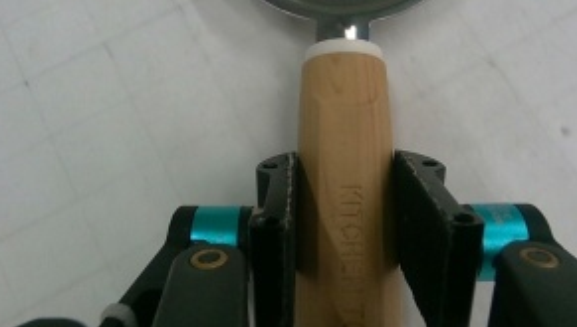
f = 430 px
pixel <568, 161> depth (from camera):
112 millimeters
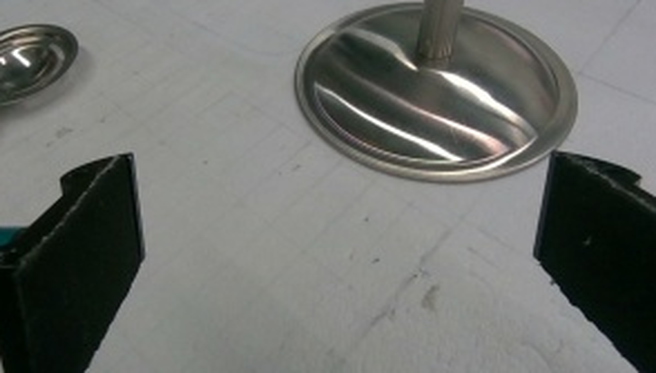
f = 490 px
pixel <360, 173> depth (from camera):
222 millimeters
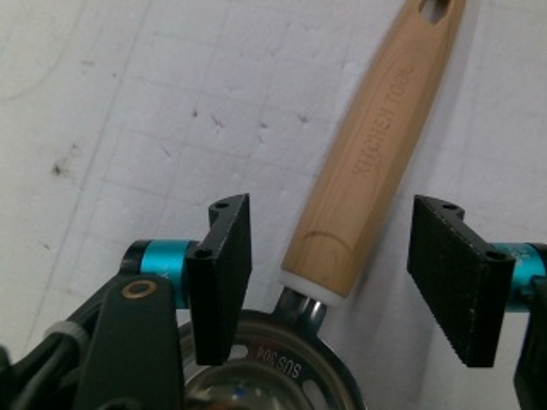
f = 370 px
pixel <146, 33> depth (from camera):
142 millimeters
